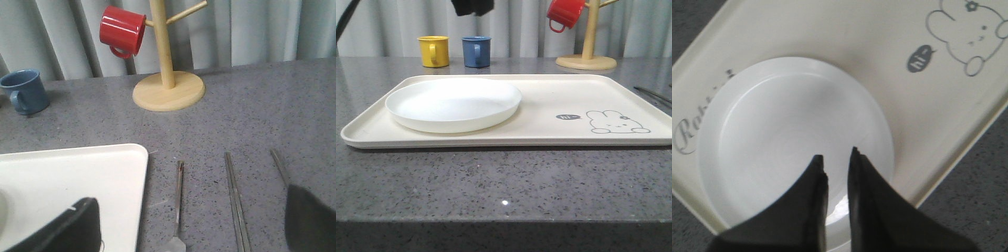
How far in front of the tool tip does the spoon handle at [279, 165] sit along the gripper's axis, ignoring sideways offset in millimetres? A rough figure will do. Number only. 275
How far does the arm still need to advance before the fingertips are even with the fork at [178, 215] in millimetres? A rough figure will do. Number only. 207
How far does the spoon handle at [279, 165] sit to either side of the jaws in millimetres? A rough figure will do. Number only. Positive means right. 122
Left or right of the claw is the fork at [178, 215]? left
